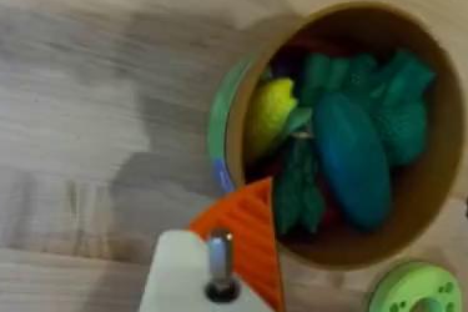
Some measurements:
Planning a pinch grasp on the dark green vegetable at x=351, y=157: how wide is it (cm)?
Approximately 3.2cm.
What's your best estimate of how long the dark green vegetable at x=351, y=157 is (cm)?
Probably 7.8cm.
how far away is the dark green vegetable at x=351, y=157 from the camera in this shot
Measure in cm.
It's roughly 22.7cm from the lens.
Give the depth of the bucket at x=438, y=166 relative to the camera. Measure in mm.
Looks like 265mm.
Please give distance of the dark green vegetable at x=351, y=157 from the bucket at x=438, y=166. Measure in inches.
I'd say 2.7in.
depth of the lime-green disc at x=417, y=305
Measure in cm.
Depth: 39.4cm.
